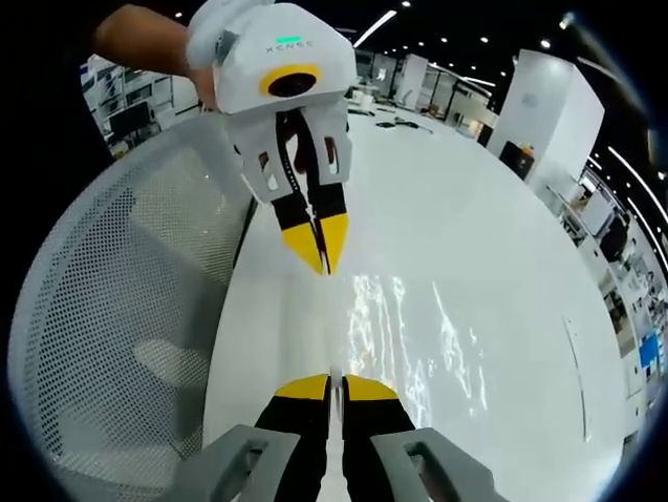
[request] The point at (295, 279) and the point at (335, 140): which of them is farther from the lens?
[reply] The point at (295, 279)
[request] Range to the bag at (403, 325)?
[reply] 21.3 centimeters
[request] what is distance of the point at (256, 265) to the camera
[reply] 23.6 centimeters
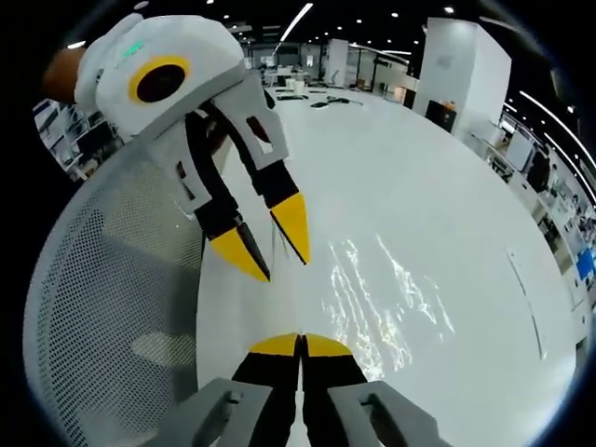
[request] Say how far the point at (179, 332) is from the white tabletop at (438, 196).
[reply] 50.4 centimeters
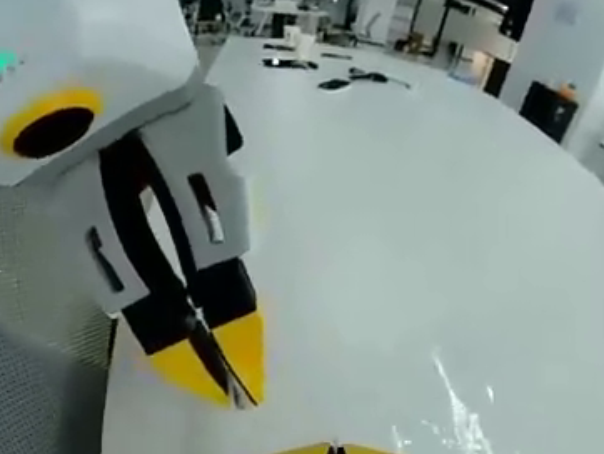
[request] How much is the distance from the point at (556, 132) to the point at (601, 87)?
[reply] 50.8 centimeters
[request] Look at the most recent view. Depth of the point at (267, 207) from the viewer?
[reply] 39.4 centimeters
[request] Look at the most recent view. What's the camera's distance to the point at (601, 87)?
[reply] 158.6 centimeters
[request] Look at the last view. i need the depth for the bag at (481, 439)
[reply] 20.8 centimeters
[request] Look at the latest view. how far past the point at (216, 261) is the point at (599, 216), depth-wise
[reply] 49.0 centimeters
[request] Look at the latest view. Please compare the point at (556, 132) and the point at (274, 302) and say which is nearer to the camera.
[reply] The point at (274, 302)
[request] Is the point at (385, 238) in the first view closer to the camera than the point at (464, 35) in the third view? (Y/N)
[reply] Y
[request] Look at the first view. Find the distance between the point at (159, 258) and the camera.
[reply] 16.1 centimeters
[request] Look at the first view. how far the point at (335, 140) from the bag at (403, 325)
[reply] 18.3 centimeters
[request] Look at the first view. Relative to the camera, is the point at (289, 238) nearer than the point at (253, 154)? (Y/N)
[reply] N
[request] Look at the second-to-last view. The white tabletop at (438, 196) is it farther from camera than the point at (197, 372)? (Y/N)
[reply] Y
